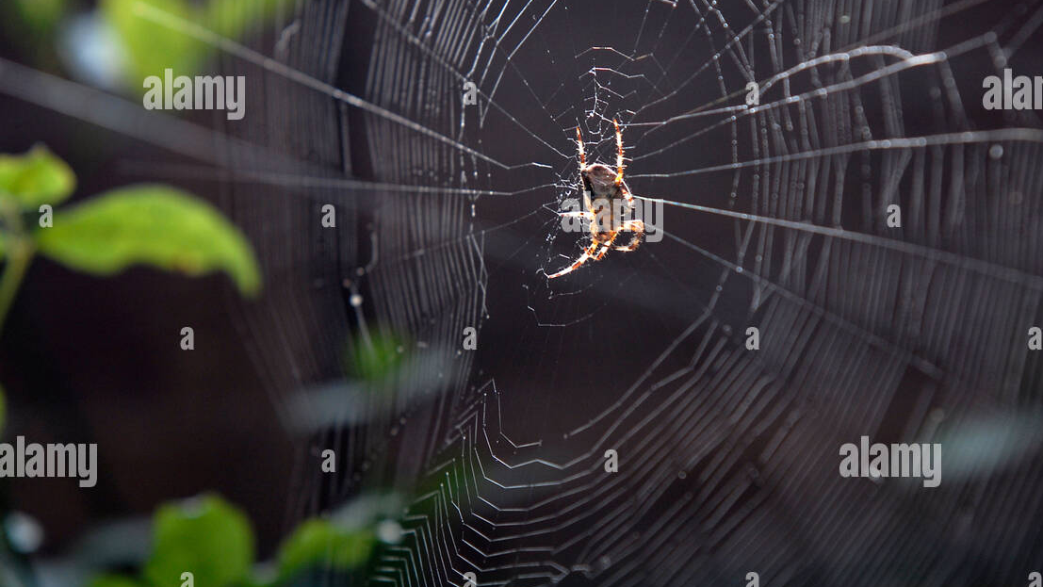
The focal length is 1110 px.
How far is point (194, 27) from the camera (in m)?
0.242
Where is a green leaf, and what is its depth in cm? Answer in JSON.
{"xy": [151, 236], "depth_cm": 20.1}
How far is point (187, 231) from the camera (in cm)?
20.3
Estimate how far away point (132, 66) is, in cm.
23.5
